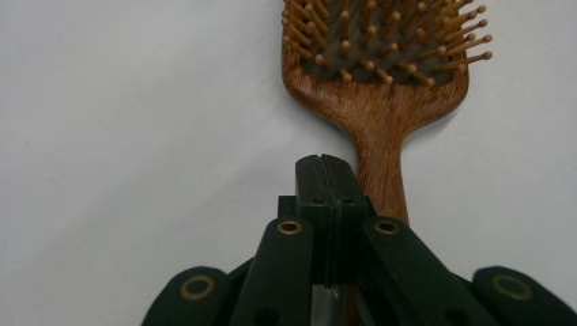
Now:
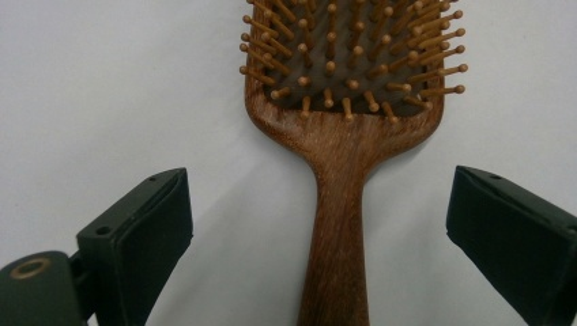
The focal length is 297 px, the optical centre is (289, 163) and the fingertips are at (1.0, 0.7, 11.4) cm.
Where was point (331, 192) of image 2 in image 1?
[372, 154]
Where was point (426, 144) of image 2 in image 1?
[454, 116]
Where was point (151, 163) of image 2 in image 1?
[188, 139]
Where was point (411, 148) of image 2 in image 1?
[442, 117]
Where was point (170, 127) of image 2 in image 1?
[206, 105]
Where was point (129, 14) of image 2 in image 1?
[163, 8]
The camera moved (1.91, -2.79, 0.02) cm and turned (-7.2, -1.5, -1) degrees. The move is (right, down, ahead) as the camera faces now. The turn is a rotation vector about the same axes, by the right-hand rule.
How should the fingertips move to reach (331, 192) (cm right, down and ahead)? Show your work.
In image 1: (372, 154)
Lens distortion: small
Without the rotation = (372, 154) rotated by (7.2, 1.5, 1) degrees = (382, 118)
Disparity in y = 118 − 192 = -74 px
Pixels from centre = 118 − 163 = -45 px
Depth = (focal length × move down − pixels from centre × move ahead) / disparity = (297 × (-2.79) − (-45) × 0.02) / (-74) = (-828.63 − (-0.9)) / (-74) = -827.73 / (-74) = 11.2 cm
Right of the camera = (x − centre x) × depth / focal length = (331 − 289) × 11.2 / 297 = 1.6 cm
Down from the camera = (y − centre y) × depth / focal length = (192 − 163) × 11.2 / 297 = 1.1 cm
From the fingertips = (right, down, depth) − fingertips = (1.6, 1.1, 11.2) − (1.0, 0.7, 11.4) = (0.6, 0.4, -0.2) cm
Between the fingers? yes
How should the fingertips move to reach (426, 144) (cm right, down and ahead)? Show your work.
In image 1: (454, 116)
Lens distortion: small
Without the rotation = (454, 116) rotated by (7.2, 1.5, 1) degrees = (470, 79)
Disparity in y = 79 − 144 = -65 px
Pixels from centre = 79 − 163 = -84 px
Depth = (focal length × move down − pixels from centre × move ahead) / disparity = (297 × (-2.79) − (-84) × 0.02) / (-65) = (-828.63 − (-1.68)) / (-65) = -826.95 / (-65) = 12.7 cm
Right of the camera = (x − centre x) × depth / focal length = (426 − 289) × 12.7 / 297 = 5.9 cm
Down from the camera = (y − centre y) × depth / focal length = (144 − 163) × 12.7 / 297 = -0.8 cm
From the fingertips = (right, down, depth) − fingertips = (5.9, -0.8, 12.7) − (1.0, 0.7, 11.4) = (4.9, -1.5, 1.3) cm
Between the fingers? no
